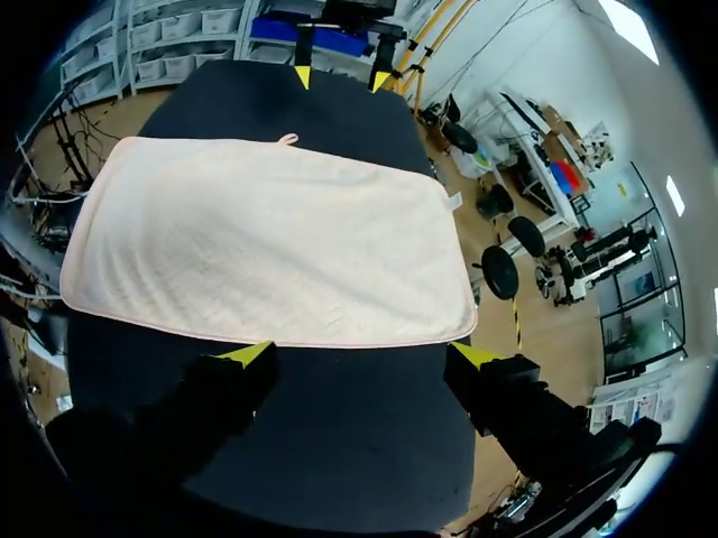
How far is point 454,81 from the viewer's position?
164.1 centimetres

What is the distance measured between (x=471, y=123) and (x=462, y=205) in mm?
1224

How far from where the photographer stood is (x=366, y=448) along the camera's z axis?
254mm

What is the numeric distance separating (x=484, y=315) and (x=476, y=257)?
422 millimetres

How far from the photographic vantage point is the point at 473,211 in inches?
69.03

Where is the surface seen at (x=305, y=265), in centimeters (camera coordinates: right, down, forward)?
(-8.1, -0.2, 31.9)

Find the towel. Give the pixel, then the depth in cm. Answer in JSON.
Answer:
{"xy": [269, 241], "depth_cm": 31.4}

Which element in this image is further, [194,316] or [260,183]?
[260,183]

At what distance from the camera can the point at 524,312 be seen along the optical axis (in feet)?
5.27

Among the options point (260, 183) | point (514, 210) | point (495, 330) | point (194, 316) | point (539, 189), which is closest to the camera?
point (194, 316)

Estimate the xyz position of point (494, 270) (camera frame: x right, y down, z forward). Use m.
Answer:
(0.654, 0.020, 1.068)

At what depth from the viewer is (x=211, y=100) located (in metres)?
0.36

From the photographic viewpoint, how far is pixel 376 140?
47.7 cm

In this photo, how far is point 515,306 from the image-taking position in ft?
5.18

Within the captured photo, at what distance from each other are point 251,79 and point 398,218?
1.796 feet

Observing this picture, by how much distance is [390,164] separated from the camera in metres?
0.46

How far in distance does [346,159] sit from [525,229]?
107.4cm

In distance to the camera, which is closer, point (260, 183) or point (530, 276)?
point (260, 183)
